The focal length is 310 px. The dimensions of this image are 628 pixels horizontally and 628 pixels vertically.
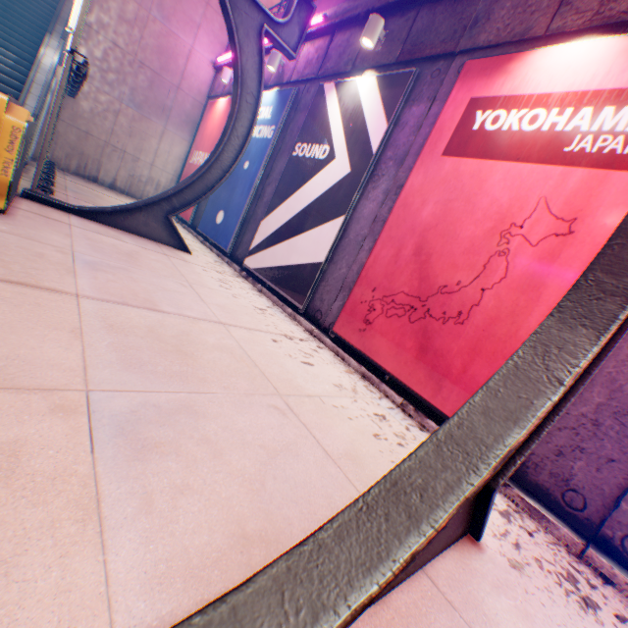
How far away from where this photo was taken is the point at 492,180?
3.81m

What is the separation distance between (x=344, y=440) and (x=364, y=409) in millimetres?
847

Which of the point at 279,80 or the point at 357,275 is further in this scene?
the point at 279,80

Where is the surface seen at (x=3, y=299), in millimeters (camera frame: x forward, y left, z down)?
(2391, 2364, -108)

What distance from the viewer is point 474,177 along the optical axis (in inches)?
156

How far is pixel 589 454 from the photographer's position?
9.36 feet

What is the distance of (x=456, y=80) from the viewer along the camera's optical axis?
4.48 m

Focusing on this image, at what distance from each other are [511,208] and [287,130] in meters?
6.12

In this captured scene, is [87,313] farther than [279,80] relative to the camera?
No

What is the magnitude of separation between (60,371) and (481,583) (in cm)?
289

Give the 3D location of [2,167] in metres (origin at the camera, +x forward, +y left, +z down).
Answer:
(3.86, 3.83, -1.80)

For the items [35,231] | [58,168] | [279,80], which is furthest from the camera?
[58,168]

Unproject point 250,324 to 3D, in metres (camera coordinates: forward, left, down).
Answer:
(4.52, 0.91, 0.15)

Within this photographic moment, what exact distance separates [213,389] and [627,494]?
11.7 ft

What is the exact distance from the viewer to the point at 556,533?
110 inches

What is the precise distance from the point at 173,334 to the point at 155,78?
12849mm

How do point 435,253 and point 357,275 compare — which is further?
point 357,275

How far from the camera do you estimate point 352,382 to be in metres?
4.18

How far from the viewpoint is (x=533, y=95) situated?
12.0ft

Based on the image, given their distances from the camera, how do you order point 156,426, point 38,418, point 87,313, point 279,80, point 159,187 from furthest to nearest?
point 159,187, point 279,80, point 87,313, point 156,426, point 38,418

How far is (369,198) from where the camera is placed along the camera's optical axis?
5.36 metres

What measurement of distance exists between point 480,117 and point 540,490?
4.38m

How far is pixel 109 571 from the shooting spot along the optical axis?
114 cm
